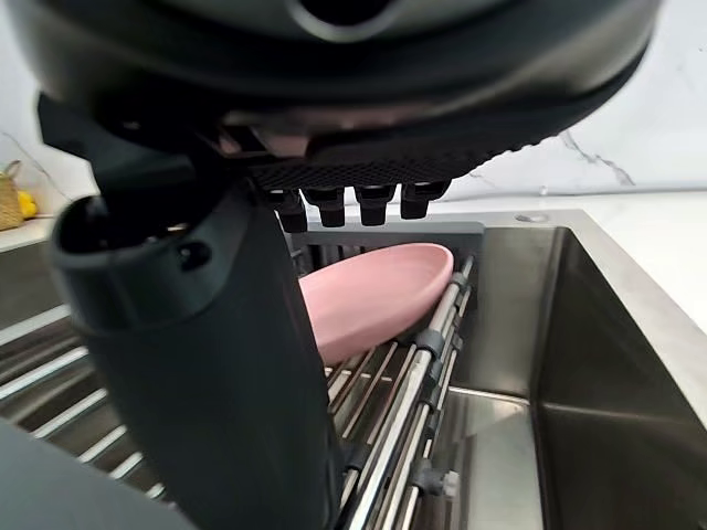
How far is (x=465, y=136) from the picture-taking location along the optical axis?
0.056 metres

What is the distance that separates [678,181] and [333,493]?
481 mm

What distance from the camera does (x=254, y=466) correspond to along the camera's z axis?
0.199 feet

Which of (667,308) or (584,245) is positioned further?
(584,245)

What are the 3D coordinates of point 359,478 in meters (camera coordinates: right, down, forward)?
(0.000, 0.071, 0.113)

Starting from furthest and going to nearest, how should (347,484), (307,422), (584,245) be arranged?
(584,245)
(347,484)
(307,422)

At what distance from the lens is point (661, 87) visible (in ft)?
1.112

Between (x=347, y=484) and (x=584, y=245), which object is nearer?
(x=347, y=484)

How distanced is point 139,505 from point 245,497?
0.216 feet

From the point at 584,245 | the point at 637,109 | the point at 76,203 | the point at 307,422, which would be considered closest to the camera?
the point at 76,203

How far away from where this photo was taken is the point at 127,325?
0.045 metres

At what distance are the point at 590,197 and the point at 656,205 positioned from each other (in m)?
0.065

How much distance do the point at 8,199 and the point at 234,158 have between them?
965 mm

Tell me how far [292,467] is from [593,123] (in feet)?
1.503

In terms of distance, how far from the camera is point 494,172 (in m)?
0.425

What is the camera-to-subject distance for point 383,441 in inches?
4.96

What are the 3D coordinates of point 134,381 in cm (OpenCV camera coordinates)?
(-3.3, 1.6, 4.9)

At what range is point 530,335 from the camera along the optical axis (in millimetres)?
315

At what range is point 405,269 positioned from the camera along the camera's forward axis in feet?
0.894

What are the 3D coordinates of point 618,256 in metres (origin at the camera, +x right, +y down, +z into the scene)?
(0.156, -0.008, 0.200)

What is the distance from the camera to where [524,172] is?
41.4 cm

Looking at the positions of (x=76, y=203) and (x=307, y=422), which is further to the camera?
(x=307, y=422)

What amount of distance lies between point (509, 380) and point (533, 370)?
2.8 centimetres
